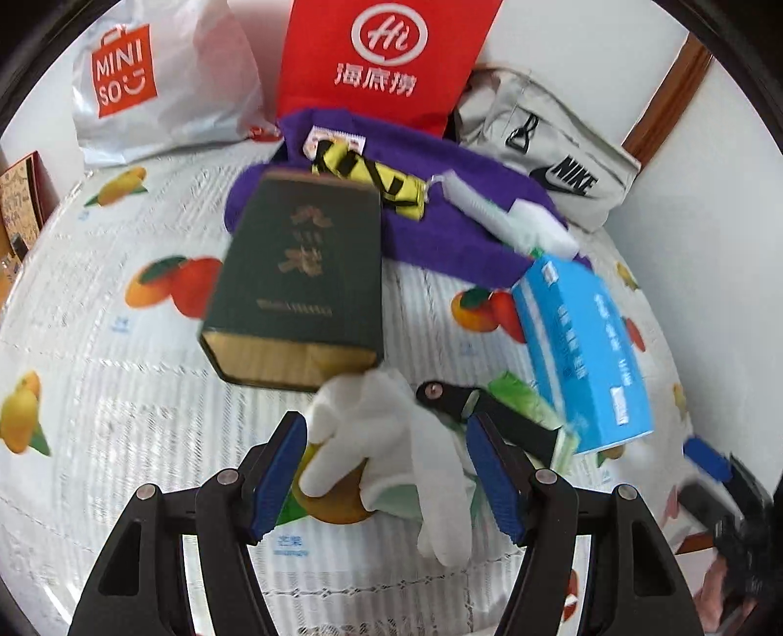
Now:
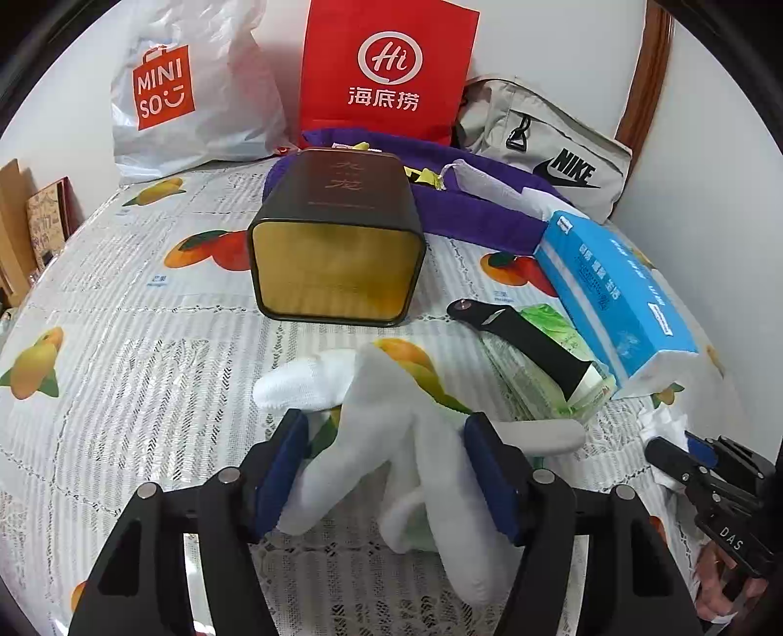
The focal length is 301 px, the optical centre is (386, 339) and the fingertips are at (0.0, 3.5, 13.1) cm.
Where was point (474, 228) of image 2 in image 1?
[451, 263]
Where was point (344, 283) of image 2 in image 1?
[302, 351]
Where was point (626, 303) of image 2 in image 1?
[589, 386]
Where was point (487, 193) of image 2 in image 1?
[474, 213]
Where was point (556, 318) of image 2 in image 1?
[522, 386]
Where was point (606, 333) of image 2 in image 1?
[562, 404]
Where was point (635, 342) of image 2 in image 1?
[586, 427]
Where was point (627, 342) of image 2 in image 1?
[578, 423]
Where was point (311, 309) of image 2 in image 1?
[270, 375]
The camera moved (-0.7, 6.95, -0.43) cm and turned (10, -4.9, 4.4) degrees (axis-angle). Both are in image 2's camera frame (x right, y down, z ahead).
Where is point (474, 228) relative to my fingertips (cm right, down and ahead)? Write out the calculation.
Same point in image 1: (451, 263)
Lens distortion: too large to triangulate
Depth by eye ~ 23.7 cm
Right of the camera ~ 7.6 cm
Down from the camera ~ -9.5 cm
Offset = (right, down, depth) - fingertips = (7.6, -9.5, 23.7) - (0.0, 3.5, 13.1) = (7.6, -13.0, 10.6) cm
Would the fingertips close on that exact spot? no
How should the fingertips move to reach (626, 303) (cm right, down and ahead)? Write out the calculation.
Same point in image 1: (589, 386)
Lens distortion: too large to triangulate
Depth by eye ~ 14.6 cm
Right of the camera ~ 15.3 cm
Down from the camera ~ -2.4 cm
Offset = (right, down, depth) - fingertips = (15.3, -2.4, 14.6) - (0.0, 3.5, 13.1) = (15.3, -5.9, 1.5) cm
Would the fingertips close on that exact spot? no
